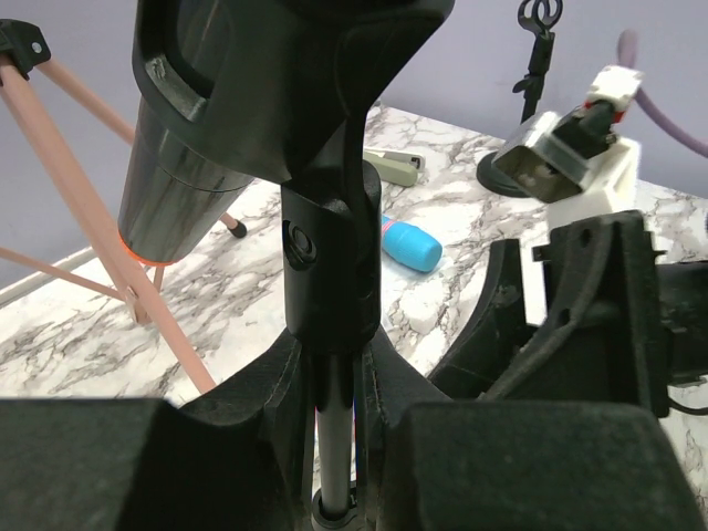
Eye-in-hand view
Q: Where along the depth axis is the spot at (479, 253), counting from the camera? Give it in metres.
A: 0.518 m
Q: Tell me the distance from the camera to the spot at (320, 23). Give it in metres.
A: 0.062 m
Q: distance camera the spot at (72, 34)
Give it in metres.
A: 0.466 m
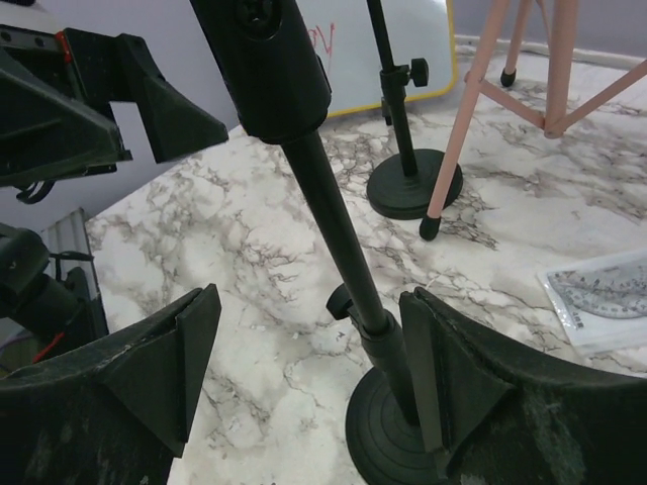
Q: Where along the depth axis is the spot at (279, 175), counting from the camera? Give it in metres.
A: 0.587 m
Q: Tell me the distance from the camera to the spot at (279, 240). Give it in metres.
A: 0.487 m
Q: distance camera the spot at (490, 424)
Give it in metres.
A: 0.073 m
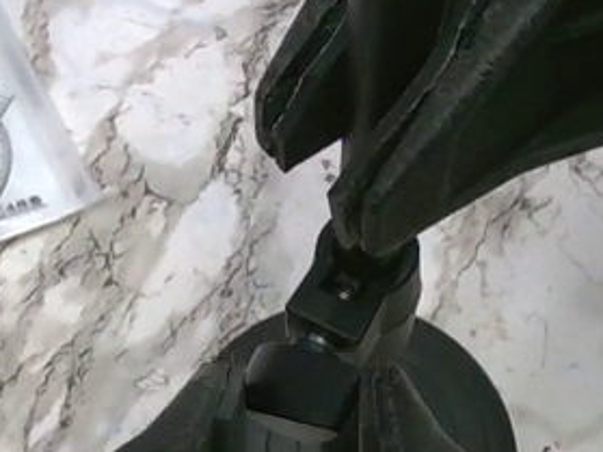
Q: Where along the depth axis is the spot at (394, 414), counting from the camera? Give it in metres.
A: 0.112 m
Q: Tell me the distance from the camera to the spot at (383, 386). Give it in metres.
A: 0.126 m
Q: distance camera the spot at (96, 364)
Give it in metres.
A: 0.299 m
